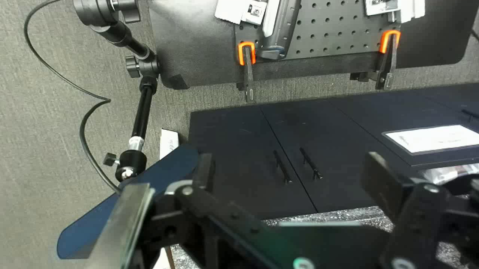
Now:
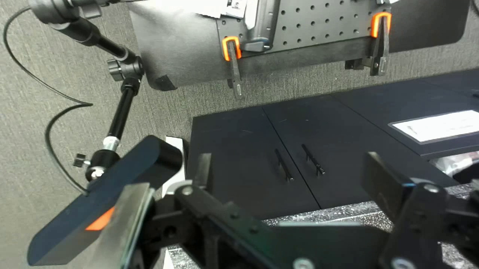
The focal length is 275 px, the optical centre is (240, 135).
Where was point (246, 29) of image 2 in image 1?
[263, 36]
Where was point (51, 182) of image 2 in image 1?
[40, 168]
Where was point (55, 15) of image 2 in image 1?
[97, 18]
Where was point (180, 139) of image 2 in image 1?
[175, 133]
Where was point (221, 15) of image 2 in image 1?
[241, 21]
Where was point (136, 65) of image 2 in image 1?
[154, 63]
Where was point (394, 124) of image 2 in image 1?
[387, 134]
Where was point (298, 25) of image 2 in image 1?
[312, 36]
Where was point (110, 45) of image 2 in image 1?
[137, 45]
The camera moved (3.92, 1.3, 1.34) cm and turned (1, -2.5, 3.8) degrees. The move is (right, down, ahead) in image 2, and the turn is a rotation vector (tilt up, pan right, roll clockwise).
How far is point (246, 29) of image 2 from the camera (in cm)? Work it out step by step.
In image 1: (263, 36)
Lens distortion: small
Corrected for the turn = (263, 36) rotated by (-1, 2.5, -3.8) degrees = (268, 39)
Parallax in x = 268 - 246 = 22 px
Pixels from centre = 268 - 240 = 28 px
Depth = (focal length * move right - pixels from centre * move ahead) / parallax = (275 * 3.92 - 28 * 1.34) / 22 = (1078 - 37.52) / 22 = 1040.48 / 22 = 47.3 cm
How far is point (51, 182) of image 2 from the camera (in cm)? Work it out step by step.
In image 1: (40, 168)
Lens distortion: small
Corrected for the turn = (40, 168) rotated by (-1, 2.5, -3.8) degrees = (60, 184)
Parallax in x = 60 - 51 = 9 px, too small to triangulate
Estimated depth ≈ 141.4 cm
